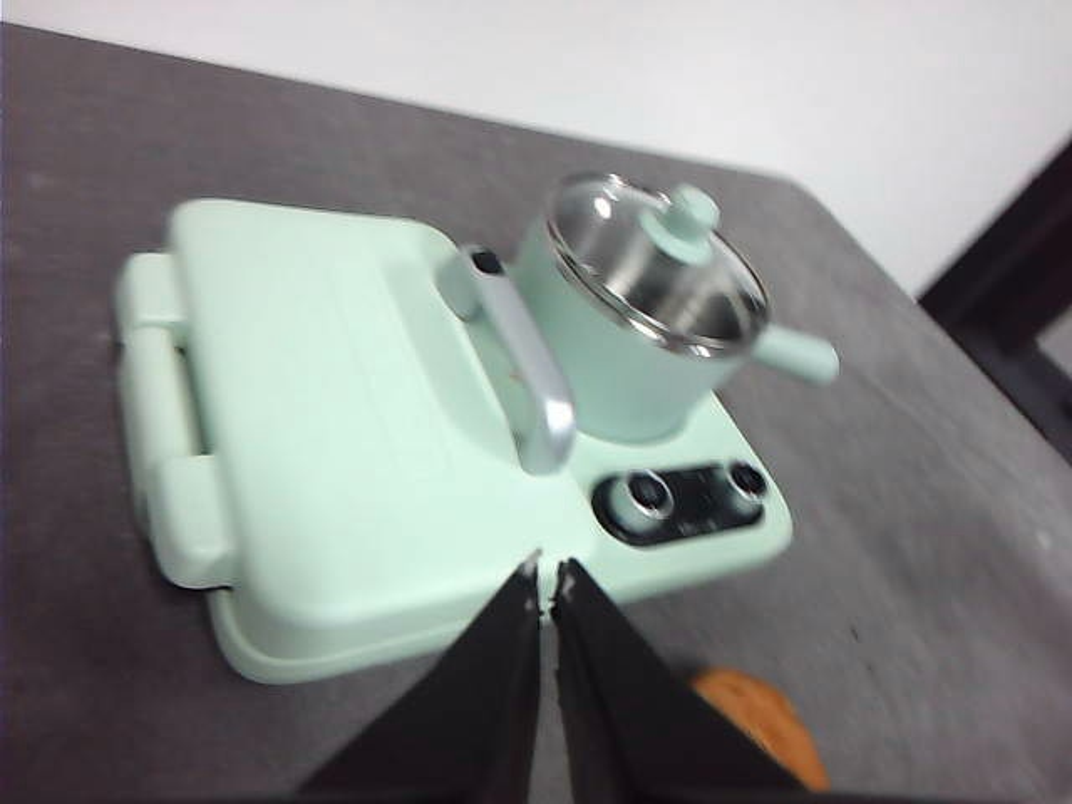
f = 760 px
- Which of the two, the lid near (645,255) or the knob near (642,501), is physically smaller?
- the knob
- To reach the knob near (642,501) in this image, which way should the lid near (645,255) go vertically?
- down
